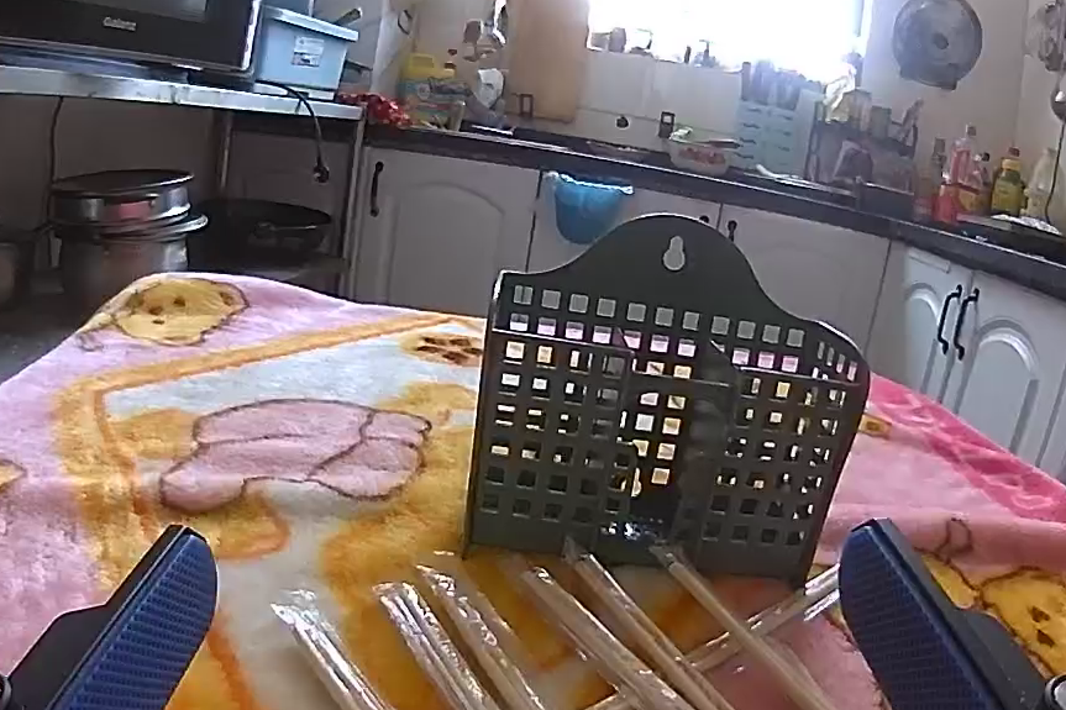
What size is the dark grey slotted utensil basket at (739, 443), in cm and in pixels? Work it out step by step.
Real size: about 16.3 cm
Opposite edges: (656, 541), (693, 220)
Apparent size = sqrt((693 - 656)^2 + (541 - 220)^2) = 323 px
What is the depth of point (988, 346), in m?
1.081
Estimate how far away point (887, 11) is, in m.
1.964
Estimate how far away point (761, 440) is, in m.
0.333
